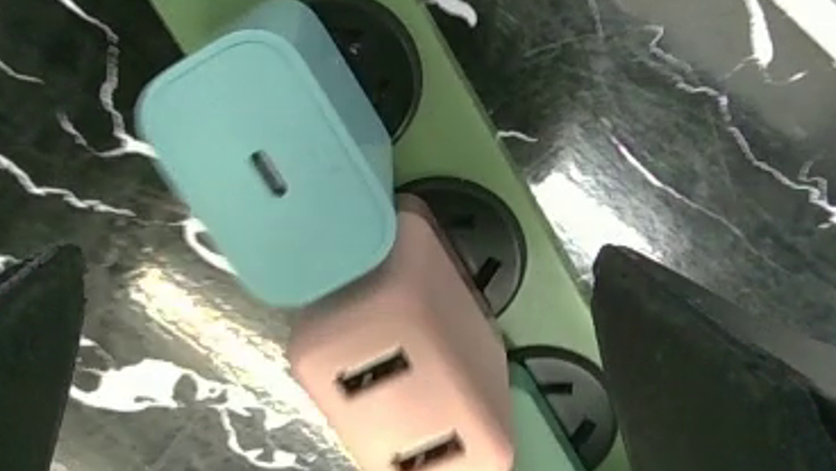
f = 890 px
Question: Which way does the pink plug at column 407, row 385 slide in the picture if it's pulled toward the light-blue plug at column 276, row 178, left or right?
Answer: Left

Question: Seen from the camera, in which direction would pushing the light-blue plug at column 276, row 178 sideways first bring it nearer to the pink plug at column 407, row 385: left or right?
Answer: Right

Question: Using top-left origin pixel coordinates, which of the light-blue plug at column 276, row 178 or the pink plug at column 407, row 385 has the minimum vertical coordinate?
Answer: The light-blue plug

